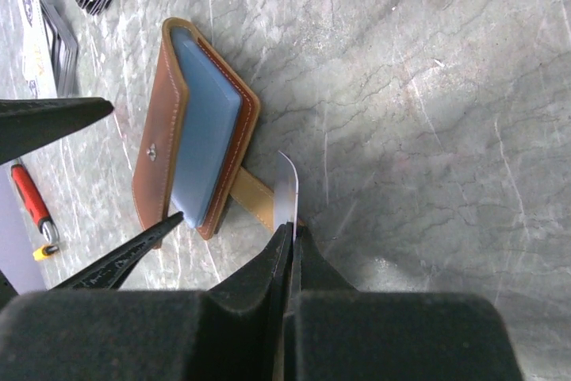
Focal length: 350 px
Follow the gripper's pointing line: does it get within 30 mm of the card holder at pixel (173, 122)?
No.
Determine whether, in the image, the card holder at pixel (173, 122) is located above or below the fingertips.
Above.
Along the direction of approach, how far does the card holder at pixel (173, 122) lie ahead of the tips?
4.0 cm.
